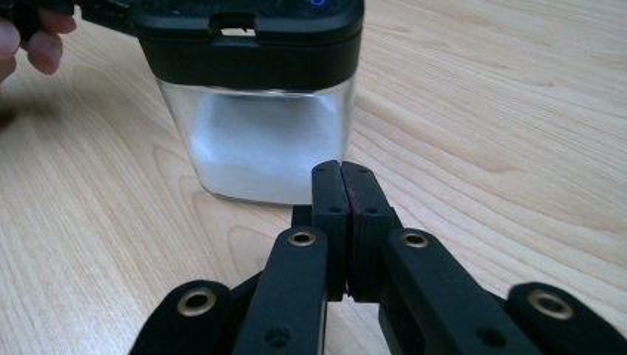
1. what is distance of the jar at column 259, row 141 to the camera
13.0 centimeters, roughly.
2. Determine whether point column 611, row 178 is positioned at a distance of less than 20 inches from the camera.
yes
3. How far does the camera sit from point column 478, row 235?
Somewhere near 14.2 centimeters.
